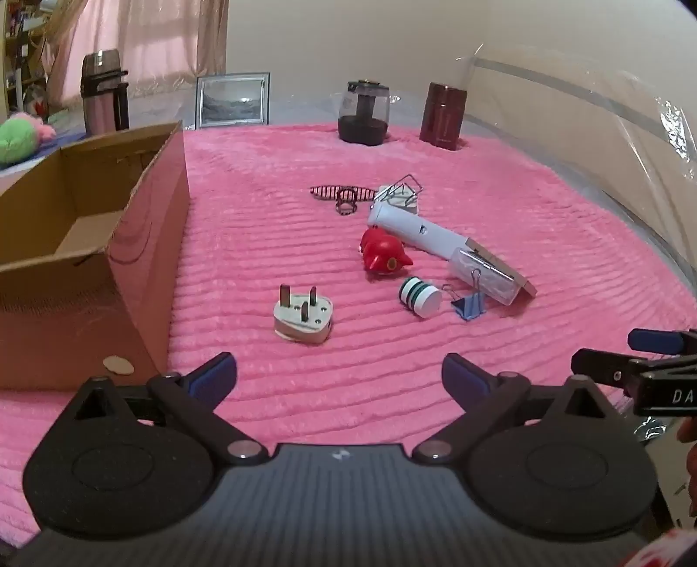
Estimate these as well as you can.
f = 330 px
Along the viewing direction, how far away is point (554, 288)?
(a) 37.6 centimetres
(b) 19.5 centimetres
a

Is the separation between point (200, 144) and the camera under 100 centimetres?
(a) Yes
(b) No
a

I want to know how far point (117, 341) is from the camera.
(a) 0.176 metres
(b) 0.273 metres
a

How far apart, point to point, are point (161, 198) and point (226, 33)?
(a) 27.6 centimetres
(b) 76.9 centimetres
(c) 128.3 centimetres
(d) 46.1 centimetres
c

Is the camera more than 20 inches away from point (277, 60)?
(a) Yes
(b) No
a

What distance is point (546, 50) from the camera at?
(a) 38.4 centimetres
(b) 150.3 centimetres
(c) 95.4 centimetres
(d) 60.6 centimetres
c

